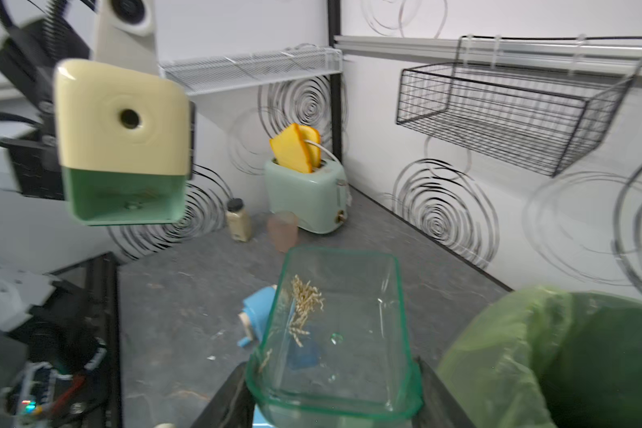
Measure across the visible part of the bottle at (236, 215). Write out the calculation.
Actual span ≈ 11.2 cm
Opposite edges: (232, 198), (244, 241)
Span in the image = √((244 - 232)² + (241 - 198)²) = 45 px
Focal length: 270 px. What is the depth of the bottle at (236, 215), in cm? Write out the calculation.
Depth = focal length · actual span / span in the image = 270 · 11.2 / 45 = 67.2 cm
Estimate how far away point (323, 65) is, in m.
0.792
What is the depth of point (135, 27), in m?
0.215
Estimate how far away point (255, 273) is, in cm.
64.6
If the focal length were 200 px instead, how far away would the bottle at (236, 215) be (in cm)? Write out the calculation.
Depth = focal length · actual span / span in the image = 200 · 11.2 / 45 = 49.8 cm
